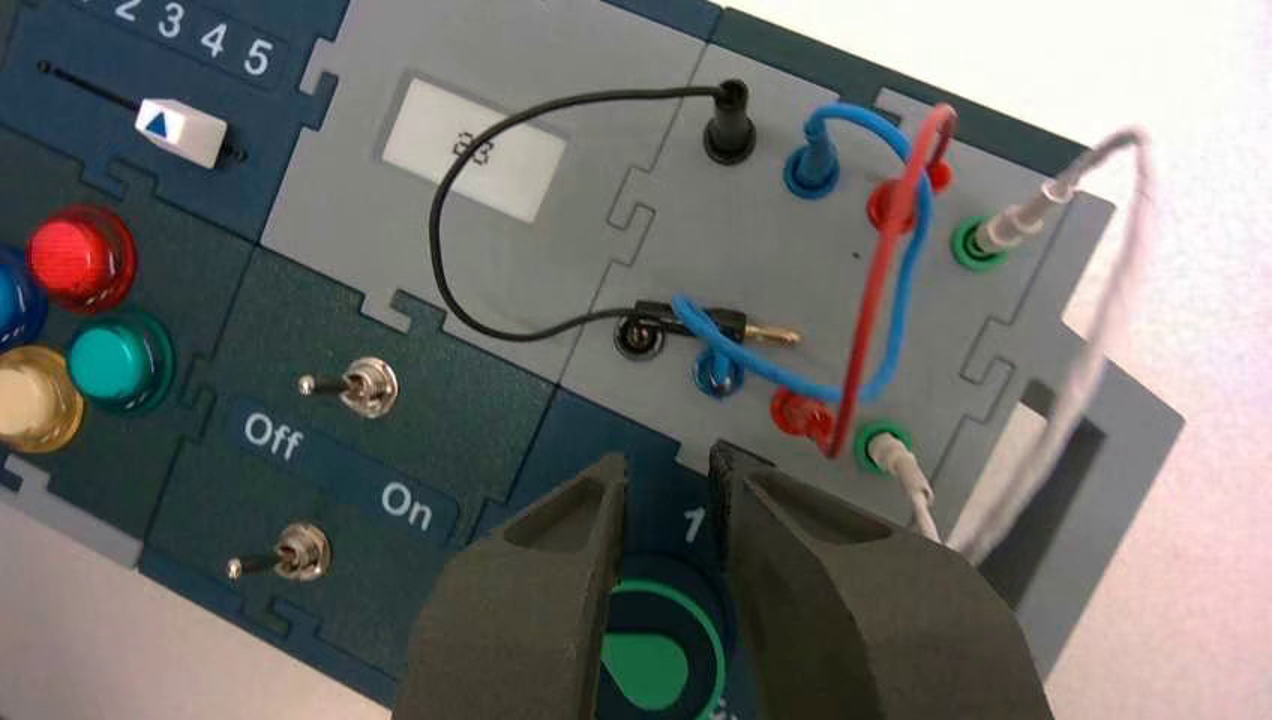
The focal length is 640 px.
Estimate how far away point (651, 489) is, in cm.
17.4
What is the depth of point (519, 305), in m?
0.178
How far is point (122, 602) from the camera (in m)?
0.292
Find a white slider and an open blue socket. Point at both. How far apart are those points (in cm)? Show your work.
White slider: at (180, 128), depth ~ 17.3 cm
Open blue socket: at (717, 377), depth ~ 16.8 cm
Difference across the image ~ 16.1 cm
Depth difference = 17.3 - 16.8 = 0.5 cm
Total distance = sqrt(difference across the image**2 + depth difference**2) = sqrt(16.1**2 + 0.5**2) = 16.1 cm
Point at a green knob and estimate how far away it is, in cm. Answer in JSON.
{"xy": [645, 662], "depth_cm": 15.4}
